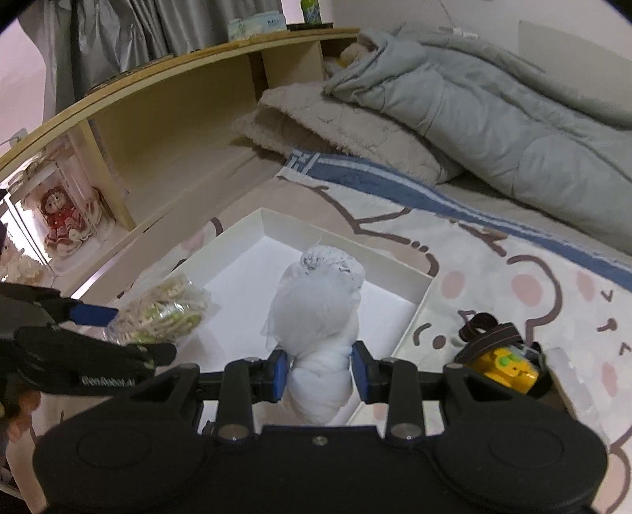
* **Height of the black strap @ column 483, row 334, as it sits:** 54 millimetres
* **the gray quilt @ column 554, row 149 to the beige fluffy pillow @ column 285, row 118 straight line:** 579 millimetres
